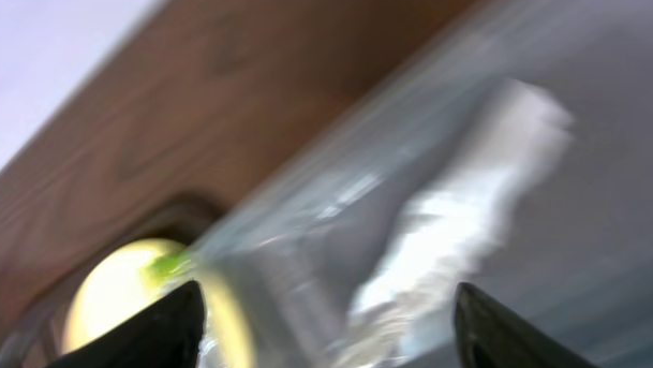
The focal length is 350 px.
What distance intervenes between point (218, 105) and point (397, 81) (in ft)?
0.48

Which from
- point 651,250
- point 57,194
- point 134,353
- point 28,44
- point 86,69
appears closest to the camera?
point 134,353

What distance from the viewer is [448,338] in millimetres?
220

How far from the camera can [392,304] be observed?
23.2 centimetres

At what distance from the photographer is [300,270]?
25.4 centimetres

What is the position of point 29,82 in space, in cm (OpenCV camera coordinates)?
(-26.5, -9.1, 30.7)

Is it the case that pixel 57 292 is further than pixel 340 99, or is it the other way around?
pixel 57 292

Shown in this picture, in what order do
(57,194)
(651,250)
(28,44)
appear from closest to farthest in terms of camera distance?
(651,250) < (28,44) < (57,194)

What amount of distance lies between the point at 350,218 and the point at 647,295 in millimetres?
171

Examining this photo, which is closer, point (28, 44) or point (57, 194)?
point (28, 44)

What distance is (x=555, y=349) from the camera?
6.4 cm

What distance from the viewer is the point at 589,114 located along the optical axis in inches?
7.77

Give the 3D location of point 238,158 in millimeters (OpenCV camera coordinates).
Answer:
(-70, -21, 279)

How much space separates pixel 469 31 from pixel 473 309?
19.3 centimetres

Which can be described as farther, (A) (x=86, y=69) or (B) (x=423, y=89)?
(A) (x=86, y=69)

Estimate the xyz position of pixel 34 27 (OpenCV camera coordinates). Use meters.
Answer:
(-0.229, -0.123, 0.270)

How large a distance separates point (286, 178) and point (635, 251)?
21.6 cm

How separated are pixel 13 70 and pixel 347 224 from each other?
0.31 metres

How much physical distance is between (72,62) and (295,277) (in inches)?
11.01

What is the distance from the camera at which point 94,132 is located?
336 mm

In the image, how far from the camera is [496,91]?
0.707ft

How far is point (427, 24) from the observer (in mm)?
232

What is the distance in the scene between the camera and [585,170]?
19.8cm
